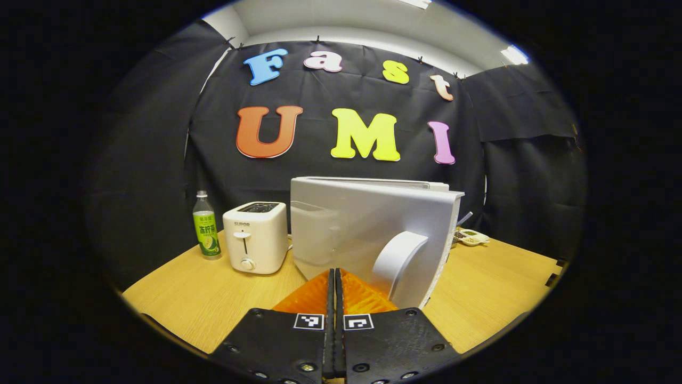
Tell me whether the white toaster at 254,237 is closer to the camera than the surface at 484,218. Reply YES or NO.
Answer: YES.
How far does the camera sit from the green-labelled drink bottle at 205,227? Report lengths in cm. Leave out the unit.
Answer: 30.8
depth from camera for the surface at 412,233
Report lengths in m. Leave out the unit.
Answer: 0.122
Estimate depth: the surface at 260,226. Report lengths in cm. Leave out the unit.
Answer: 31.2
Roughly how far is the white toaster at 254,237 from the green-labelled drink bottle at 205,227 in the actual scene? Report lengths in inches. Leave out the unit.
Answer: 5.8
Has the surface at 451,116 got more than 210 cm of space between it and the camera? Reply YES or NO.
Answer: NO.
